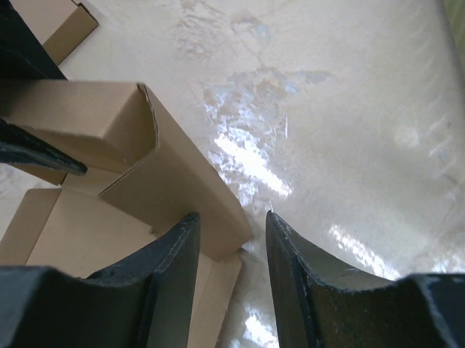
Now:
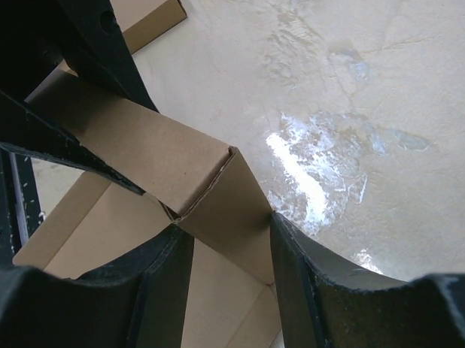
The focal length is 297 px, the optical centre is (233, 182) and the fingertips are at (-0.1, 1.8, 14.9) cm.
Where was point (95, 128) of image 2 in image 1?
[19, 108]
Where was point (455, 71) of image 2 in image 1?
[334, 13]
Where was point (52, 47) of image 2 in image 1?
out of view
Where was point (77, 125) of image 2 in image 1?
[2, 113]
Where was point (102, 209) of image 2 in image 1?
[56, 221]
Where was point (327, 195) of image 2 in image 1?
[258, 139]
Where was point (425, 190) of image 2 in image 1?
[335, 111]
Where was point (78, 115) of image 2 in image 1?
[0, 104]
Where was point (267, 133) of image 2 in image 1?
[195, 104]
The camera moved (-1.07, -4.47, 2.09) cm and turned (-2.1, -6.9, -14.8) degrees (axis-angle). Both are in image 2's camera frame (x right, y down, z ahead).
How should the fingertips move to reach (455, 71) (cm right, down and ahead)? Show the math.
Match in image 1: (334, 13)
Lens distortion: small
Without the rotation = (334, 13) rotated by (2.1, 6.9, 14.8) degrees = (424, 27)
Parallax in y = 27 - 71 = -44 px
Pixels from centre = 27 - 182 = -155 px
Depth = (focal length · move down - pixels from centre · move ahead) / parallax = (297 · (-4.47) - (-155) · 2.09) / (-44) = (-1327.59 - (-323.95)) / (-44) = -1003.64 / (-44) = 22.8 cm
Right of the camera ≈ 17.2 cm
Down from the camera ≈ -8.7 cm
Offset = (right, down, depth) - fingertips = (17.2, -8.7, 22.8) - (-0.1, 1.8, 14.9) = (17.3, -10.5, 7.9) cm
Between the fingers? no
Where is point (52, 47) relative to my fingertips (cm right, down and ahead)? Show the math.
Match in image 1: out of view, so can't triangulate
Depth ≈ 14.3 cm
Right of the camera ≈ -8.9 cm
Down from the camera ≈ -6.6 cm
Offset = (right, down, depth) - fingertips = (-8.9, -6.6, 14.3) - (-0.1, 1.8, 14.9) = (-8.8, -8.4, -0.6) cm
Between the fingers? no
